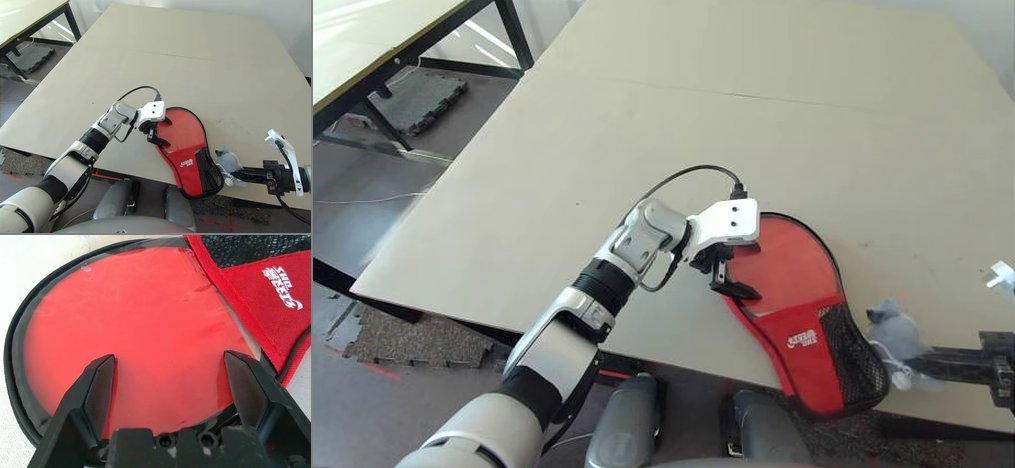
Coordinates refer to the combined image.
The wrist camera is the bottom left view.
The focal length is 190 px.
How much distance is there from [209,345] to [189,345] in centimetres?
1.4

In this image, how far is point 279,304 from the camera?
0.466 ft

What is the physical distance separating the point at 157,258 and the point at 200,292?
5.2 centimetres

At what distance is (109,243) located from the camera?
7.91 inches

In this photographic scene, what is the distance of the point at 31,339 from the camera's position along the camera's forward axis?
0.455 feet

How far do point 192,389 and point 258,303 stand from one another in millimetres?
83

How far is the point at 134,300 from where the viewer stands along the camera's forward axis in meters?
0.151

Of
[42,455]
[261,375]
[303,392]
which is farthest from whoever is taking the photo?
[303,392]

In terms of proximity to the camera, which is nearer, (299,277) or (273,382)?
(273,382)

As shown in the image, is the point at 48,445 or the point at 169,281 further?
the point at 169,281

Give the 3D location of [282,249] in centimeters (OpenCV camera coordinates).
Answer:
(10.9, -8.8, 16.3)

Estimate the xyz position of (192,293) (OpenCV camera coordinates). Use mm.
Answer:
(30, -47, 152)

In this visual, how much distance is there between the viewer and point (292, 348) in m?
0.130

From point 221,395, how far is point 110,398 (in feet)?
0.230

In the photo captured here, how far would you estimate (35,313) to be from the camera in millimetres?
146

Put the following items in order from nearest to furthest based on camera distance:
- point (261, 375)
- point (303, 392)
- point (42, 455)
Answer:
point (42, 455) < point (261, 375) < point (303, 392)

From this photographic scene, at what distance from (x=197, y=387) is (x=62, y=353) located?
9.6 centimetres

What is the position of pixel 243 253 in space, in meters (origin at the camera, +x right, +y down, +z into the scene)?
(0.077, -0.087, 0.165)

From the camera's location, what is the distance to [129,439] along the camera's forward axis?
6.2cm

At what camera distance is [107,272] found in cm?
16.2

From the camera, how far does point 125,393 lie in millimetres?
124

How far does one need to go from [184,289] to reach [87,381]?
106 mm

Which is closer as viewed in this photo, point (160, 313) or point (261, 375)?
point (261, 375)
